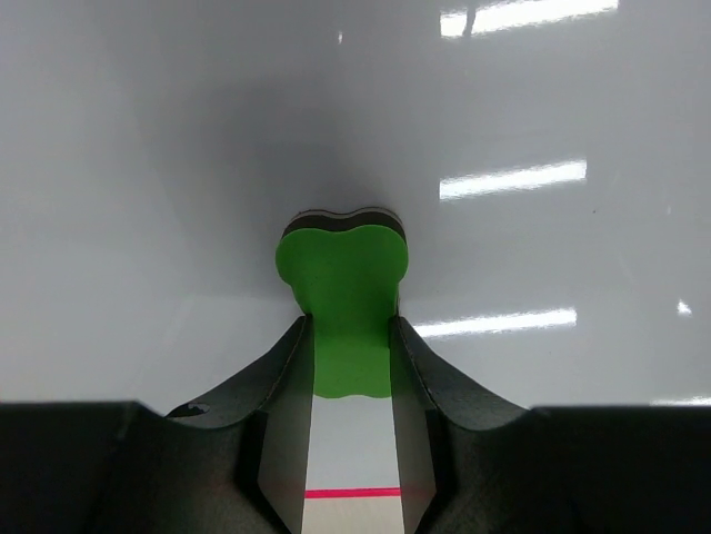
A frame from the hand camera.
estimated depth of the green foam eraser at (x=342, y=263) = 13.8 cm.
estimated depth of point (x=287, y=100) = 12.7 cm.
estimated depth of point (x=493, y=423) = 6.5 cm.
estimated depth of point (x=390, y=211) = 14.2 cm.
estimated depth of point (x=633, y=217) = 13.9 cm.
